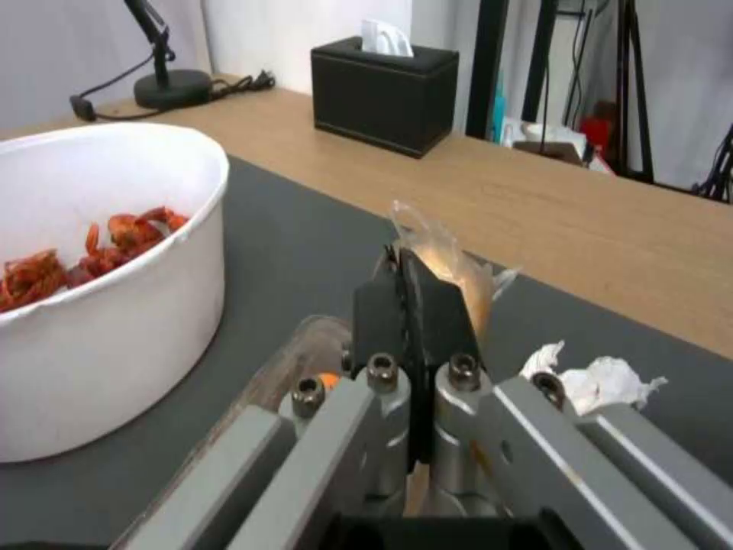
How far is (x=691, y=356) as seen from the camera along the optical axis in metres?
0.285

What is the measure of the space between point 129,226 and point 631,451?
38.9cm

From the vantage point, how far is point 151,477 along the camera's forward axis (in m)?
0.219

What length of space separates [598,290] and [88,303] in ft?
1.279

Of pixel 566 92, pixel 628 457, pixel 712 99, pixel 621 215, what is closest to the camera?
pixel 628 457

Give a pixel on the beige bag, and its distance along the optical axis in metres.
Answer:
(458, 263), 0.265 metres

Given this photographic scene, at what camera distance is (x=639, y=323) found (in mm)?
308

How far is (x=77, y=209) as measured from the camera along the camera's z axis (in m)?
0.338

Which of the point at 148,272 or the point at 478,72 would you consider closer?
the point at 148,272

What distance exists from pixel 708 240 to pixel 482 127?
1.327 feet

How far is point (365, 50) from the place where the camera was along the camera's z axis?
0.575m

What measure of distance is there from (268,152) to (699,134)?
2.600m

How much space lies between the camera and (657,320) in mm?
321

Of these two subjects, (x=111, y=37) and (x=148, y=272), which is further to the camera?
(x=111, y=37)

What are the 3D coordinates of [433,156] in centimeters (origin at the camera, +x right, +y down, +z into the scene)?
(9.5, -12.7, 54.5)

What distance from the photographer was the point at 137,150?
0.343m

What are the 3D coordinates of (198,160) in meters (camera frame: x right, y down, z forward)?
(-0.150, -0.074, 0.326)

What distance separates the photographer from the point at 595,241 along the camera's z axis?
1.314 feet
